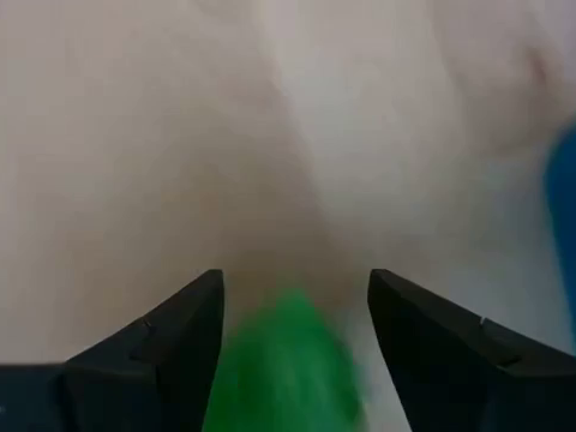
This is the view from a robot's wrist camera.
> How should the TCP move vertically in its camera image, up or down, to point straight at the green block at column 286, row 348? Tell me briefly.
Go down to aim at the green block at column 286, row 348.
> Estimate how far from the lens the green block at column 286, row 348 is. Answer in cm. A rough figure will do. Tell me briefly.
The green block at column 286, row 348 sits about 12 cm away.
